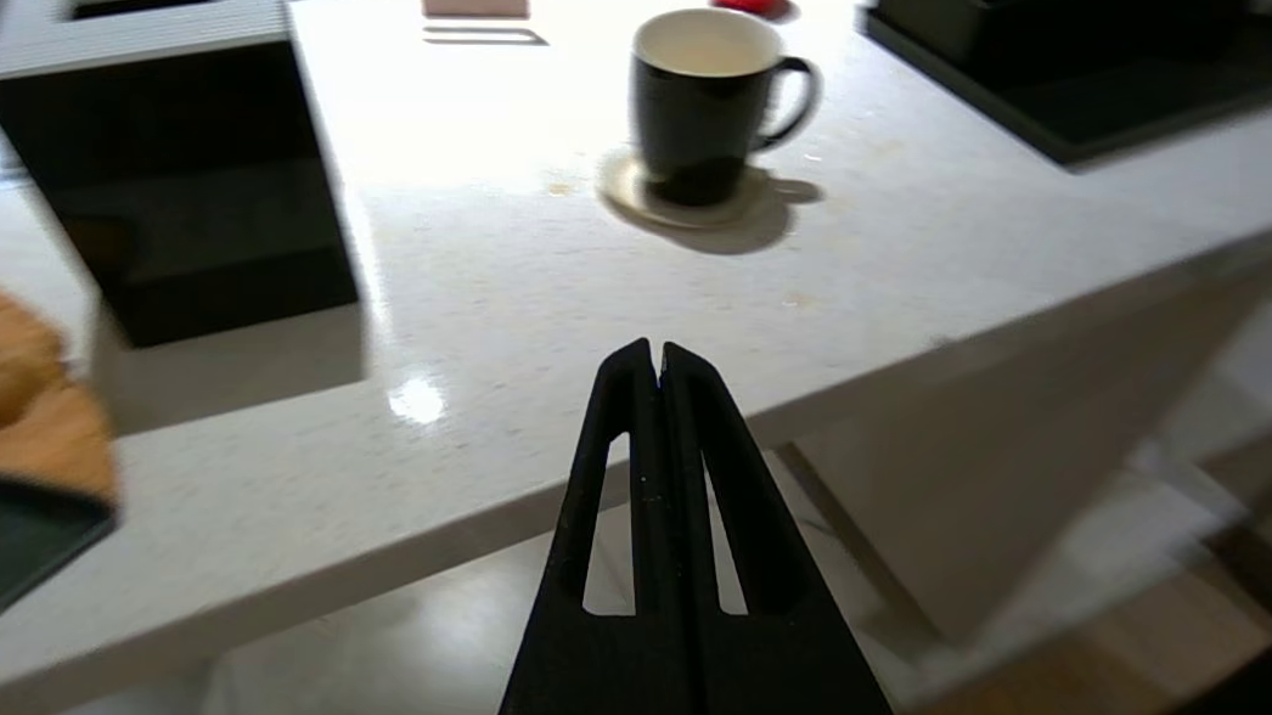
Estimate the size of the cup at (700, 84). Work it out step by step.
Real size ≈ 11.7 cm
Edges: (645, 179), (743, 13)
Size in pixels = √((743 - 645)² + (179 - 13)²) = 193 px
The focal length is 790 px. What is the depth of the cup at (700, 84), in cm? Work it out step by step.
Depth = focal length × real size / size in pixels = 790 × 11.7 / 193 = 47.9 cm
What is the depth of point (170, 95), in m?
0.35
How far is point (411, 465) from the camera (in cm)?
38.7
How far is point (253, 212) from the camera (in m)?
0.40
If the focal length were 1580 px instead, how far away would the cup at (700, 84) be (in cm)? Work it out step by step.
Depth = focal length × real size / size in pixels = 1580 × 11.7 / 193 = 95.8 cm
